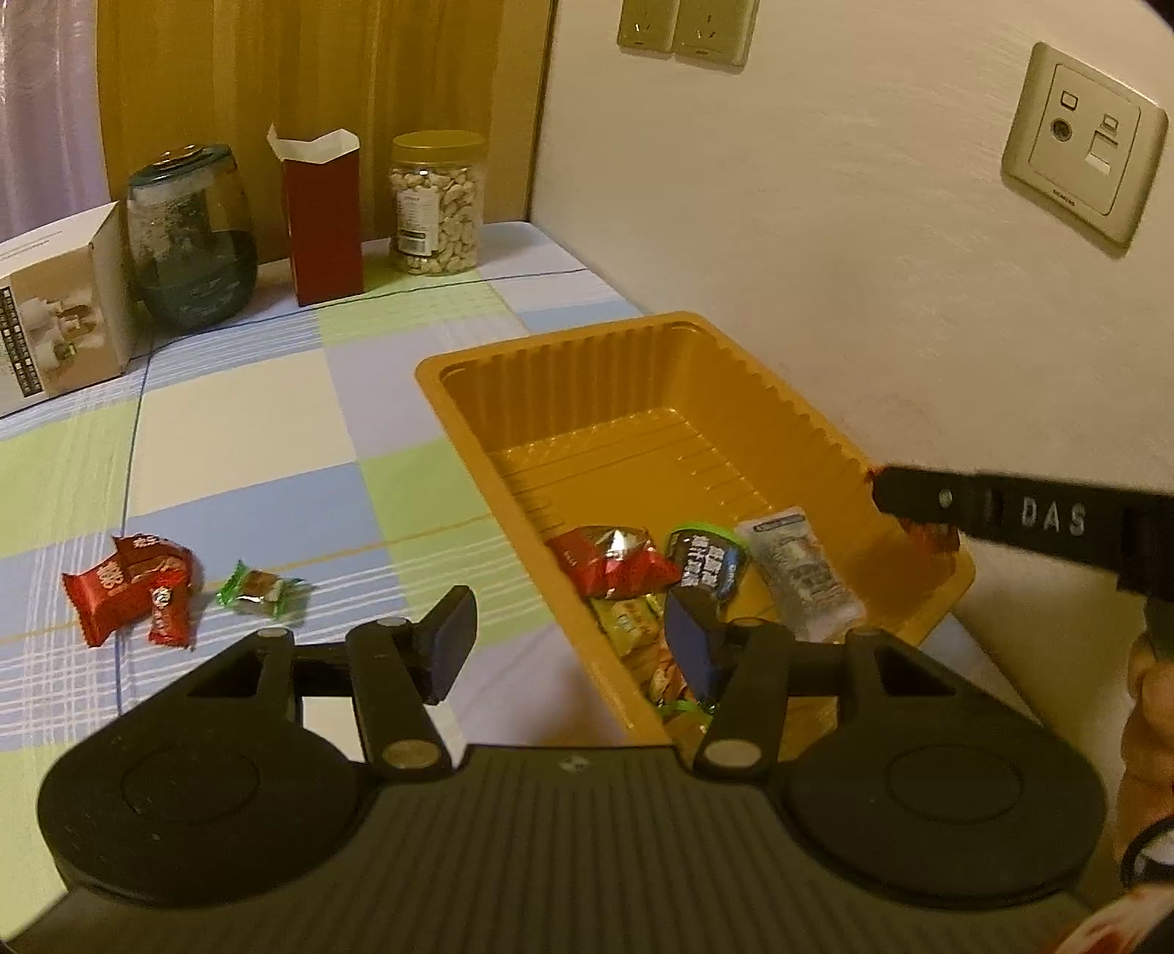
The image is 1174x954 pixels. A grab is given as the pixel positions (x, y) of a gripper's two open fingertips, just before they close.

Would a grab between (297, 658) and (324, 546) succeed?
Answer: No

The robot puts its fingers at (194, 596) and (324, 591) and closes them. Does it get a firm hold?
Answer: No

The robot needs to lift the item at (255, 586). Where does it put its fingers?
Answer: [[250, 633], [276, 559]]

